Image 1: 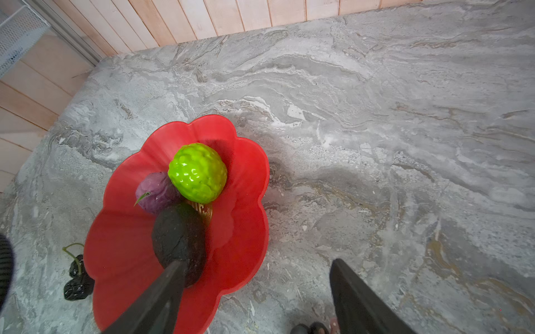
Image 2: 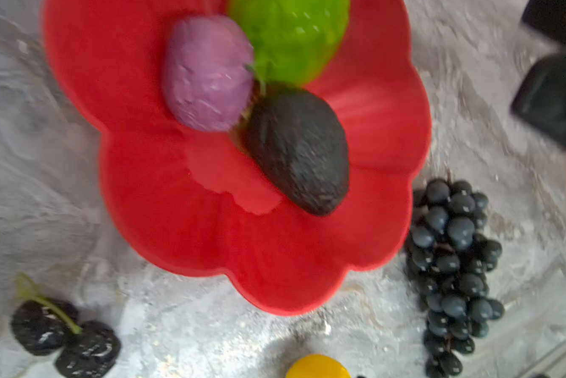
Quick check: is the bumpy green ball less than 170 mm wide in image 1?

yes

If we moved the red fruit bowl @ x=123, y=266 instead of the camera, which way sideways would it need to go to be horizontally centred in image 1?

right

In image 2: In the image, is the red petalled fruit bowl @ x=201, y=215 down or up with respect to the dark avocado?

down

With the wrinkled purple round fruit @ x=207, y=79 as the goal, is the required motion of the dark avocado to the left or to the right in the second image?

left

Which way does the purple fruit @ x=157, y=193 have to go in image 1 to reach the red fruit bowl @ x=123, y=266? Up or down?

down

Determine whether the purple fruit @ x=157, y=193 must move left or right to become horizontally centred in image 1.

right

